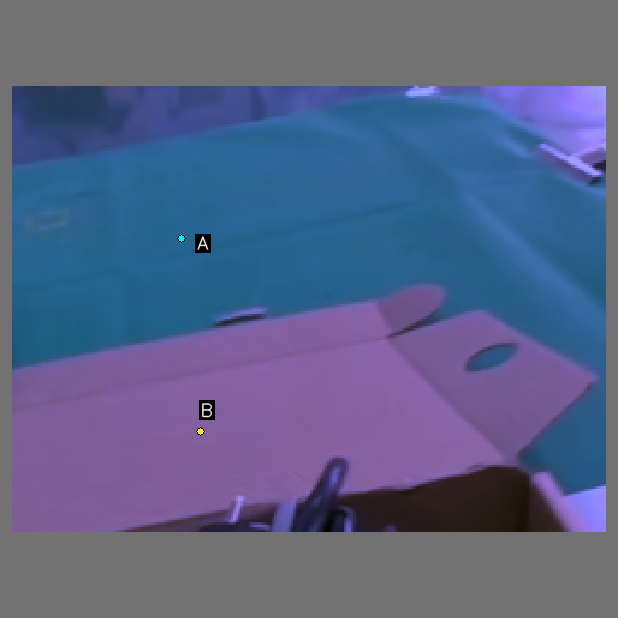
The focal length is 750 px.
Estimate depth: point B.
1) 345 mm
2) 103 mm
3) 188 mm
1) 345 mm
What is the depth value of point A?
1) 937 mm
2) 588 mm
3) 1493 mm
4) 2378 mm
2) 588 mm
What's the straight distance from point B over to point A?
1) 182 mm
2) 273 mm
2) 273 mm
